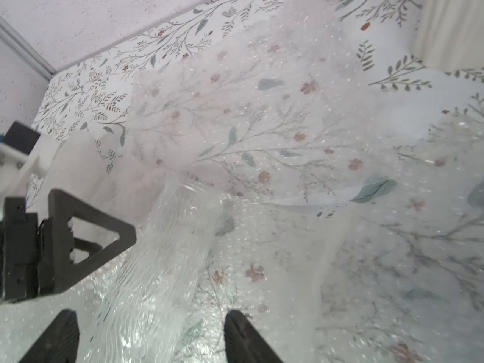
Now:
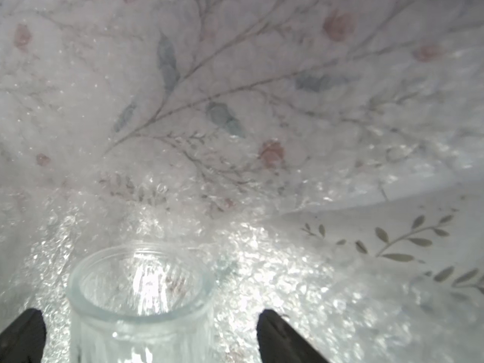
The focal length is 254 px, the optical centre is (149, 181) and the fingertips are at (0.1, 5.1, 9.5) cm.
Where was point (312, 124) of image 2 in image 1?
[283, 168]
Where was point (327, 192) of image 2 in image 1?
[283, 196]
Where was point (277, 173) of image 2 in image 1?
[264, 185]
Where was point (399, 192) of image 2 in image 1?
[312, 200]
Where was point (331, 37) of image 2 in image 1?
[296, 140]
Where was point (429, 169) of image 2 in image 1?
[325, 192]
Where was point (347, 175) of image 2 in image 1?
[293, 190]
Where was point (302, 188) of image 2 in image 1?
[273, 192]
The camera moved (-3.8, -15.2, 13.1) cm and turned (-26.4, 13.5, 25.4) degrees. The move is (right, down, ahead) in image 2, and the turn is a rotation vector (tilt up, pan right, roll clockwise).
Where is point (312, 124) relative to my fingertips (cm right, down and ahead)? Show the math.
Match in image 1: (283, 168)
Lens distortion: small
Without the rotation = (283, 168) rotated by (26.4, -13.5, -25.4) degrees = (185, -3)
Shift in x = 185 - 312 = -127 px
Pixels from centre = 185 - 149 = 36 px
Depth = (focal length × move right - pixels from centre × move ahead) / shift = (254 × (-3.8) - 36 × 13.1) / (-127) = (-965.2 - 471.6) / (-127) = -1436.8 / (-127) = 11.3 cm
Right of the camera = (x - centre x) × depth / focal length = (312 - 149) × 11.3 / 254 = 7.3 cm
Down from the camera = (y - centre y) × depth / focal length = (124 - 181) × 11.3 / 254 = -2.5 cm
From the fingertips = (right, down, depth) - fingertips = (7.3, -2.5, 11.3) - (0.1, 5.1, 9.5) = (7.2, -7.6, 1.8) cm
Would the fingertips close on that exact spot? no
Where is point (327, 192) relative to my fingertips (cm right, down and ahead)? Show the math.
Match in image 1: (283, 196)
Lens distortion: small
Without the rotation = (283, 196) rotated by (26.4, -13.5, -25.4) degrees = (194, 30)
Shift in y = 30 - 192 = -162 px
Pixels from centre = 30 - 181 = -151 px
Depth = (focal length × move down - pixels from centre × move ahead) / shift = (254 × (-15.2) - (-151) × 13.1) / (-162) = (-3860.8 - (-1978.1)) / (-162) = -1882.7 / (-162) = 11.6 cm
Right of the camera = (x - centre x) × depth / focal length = (327 - 149) × 11.6 / 254 = 8.1 cm
Down from the camera = (y - centre y) × depth / focal length = (192 - 181) × 11.6 / 254 = 0.5 cm
From the fingertips = (right, down, depth) - fingertips = (8.1, 0.5, 11.6) - (0.1, 5.1, 9.5) = (8.0, -4.6, 2.1) cm
Would the fingertips close on that exact spot? no
